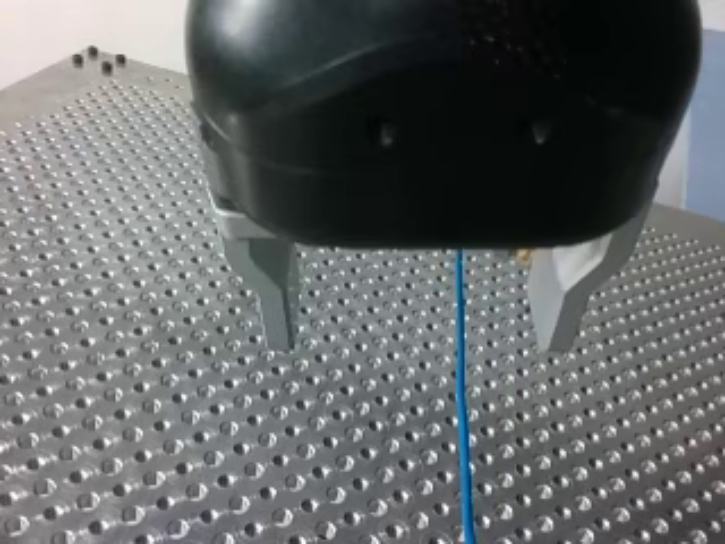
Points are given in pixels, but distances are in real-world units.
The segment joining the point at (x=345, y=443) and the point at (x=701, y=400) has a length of 0.24 meters.
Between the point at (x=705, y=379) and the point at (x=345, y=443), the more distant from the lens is the point at (x=705, y=379).
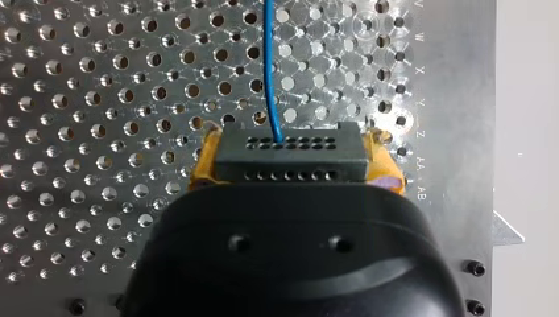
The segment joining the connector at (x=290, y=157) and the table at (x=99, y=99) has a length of 0.18 meters.
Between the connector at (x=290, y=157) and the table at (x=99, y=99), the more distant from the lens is the table.
